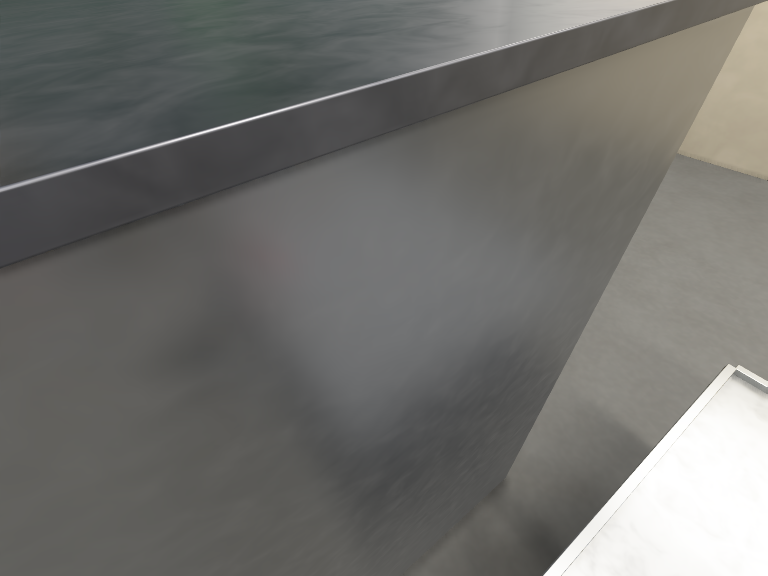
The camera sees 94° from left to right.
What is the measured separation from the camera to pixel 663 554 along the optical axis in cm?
83.8

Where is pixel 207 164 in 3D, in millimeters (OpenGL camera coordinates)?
(-84, 59, -169)

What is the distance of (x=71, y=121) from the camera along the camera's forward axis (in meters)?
0.18

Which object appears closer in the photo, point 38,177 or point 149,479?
point 38,177

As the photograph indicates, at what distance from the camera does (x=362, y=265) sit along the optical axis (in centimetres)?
30.1

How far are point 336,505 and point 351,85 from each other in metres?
0.62

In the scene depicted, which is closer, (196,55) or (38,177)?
(38,177)

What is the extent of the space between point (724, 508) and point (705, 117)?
4296 millimetres

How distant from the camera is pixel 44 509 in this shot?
0.25 m

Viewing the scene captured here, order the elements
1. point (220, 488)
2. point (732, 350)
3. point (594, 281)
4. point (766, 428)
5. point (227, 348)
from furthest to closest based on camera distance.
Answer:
point (732, 350)
point (766, 428)
point (594, 281)
point (220, 488)
point (227, 348)

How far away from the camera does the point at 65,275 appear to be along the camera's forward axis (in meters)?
0.18

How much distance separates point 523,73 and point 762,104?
4.75 metres

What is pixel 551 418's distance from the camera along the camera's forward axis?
1.95 m

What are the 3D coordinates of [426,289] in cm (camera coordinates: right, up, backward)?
(4.5, -0.2, -38.0)

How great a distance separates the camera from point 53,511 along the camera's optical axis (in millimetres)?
256

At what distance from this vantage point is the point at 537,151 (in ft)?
1.17

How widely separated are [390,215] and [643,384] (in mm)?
2392

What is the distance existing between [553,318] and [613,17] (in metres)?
0.54

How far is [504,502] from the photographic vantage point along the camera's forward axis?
168.0 cm

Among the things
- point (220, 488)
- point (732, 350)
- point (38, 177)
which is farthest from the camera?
point (732, 350)

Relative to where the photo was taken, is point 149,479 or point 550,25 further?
point 149,479

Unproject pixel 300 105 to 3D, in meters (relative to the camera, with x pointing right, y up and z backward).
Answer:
(-0.042, 0.092, -0.180)

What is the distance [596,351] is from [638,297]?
2.107 ft
